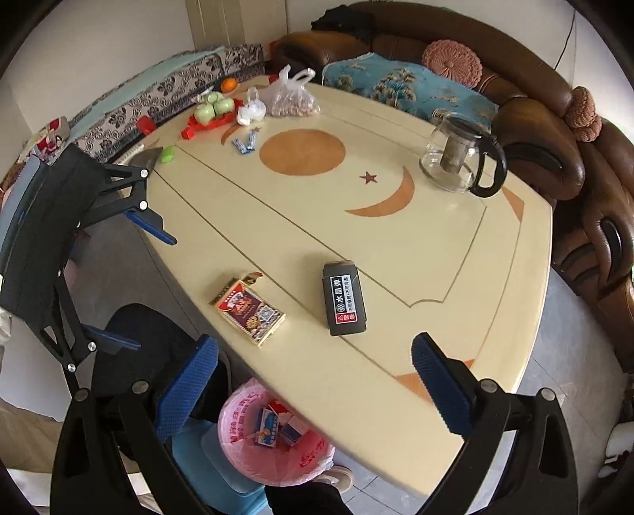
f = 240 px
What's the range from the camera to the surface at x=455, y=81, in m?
around 0.869 metres

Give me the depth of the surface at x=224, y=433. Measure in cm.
around 41.6 centimetres

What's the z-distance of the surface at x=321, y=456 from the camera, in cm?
around 40.6 centimetres

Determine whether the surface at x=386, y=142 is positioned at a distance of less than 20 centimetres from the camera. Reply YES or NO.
NO

